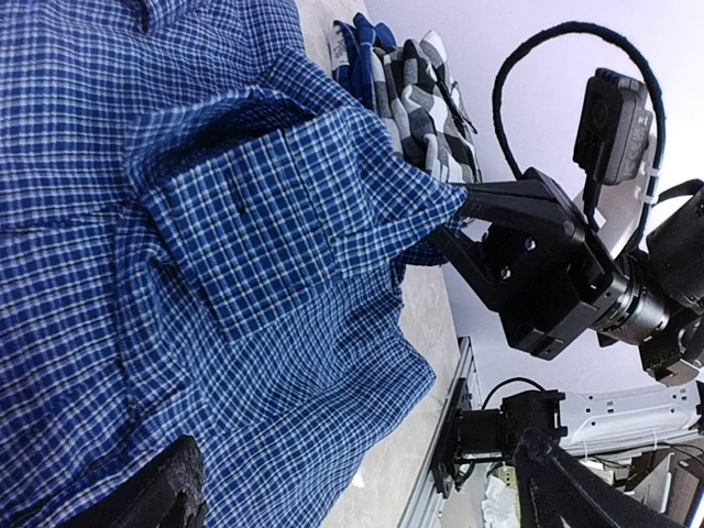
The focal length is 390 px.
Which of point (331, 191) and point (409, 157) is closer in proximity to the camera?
point (331, 191)

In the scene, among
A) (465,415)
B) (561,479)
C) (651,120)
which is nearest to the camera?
(561,479)

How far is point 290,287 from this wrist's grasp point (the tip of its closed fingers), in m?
0.072

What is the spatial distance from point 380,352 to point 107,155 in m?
0.225

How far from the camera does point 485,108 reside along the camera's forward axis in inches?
21.56

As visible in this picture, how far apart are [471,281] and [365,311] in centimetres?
9.9

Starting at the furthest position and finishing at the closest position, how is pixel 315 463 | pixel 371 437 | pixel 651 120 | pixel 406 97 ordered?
pixel 406 97 > pixel 371 437 > pixel 315 463 > pixel 651 120

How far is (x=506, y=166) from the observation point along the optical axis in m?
0.559

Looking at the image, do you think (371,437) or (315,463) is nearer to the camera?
(315,463)

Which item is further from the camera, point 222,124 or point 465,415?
point 465,415

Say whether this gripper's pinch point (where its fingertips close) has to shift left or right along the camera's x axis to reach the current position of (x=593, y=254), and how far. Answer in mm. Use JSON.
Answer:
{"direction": "right", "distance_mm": 117}

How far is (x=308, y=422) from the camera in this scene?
0.188 metres

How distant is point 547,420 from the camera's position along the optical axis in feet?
1.326

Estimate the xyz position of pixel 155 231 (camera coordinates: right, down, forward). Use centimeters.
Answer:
(-7.1, -1.2, 12.8)

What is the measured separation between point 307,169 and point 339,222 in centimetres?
2.3

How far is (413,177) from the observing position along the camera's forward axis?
16.7cm

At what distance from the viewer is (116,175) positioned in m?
0.133

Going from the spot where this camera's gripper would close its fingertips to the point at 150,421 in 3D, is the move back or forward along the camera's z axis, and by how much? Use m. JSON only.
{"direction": "forward", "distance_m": 0.025}

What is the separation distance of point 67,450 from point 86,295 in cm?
5.3

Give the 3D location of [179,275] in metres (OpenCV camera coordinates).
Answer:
(-0.066, 0.004, 0.139)

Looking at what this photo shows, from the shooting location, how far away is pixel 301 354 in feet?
0.736

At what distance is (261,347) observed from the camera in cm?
19.2

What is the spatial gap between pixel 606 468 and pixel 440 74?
76.5cm

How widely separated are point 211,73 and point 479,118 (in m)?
0.473

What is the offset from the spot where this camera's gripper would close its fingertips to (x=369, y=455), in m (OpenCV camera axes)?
(0.011, 0.100, 0.187)

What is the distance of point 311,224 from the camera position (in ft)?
0.471

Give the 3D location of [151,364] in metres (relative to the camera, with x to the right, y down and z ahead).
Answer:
(-0.073, 0.036, 0.124)
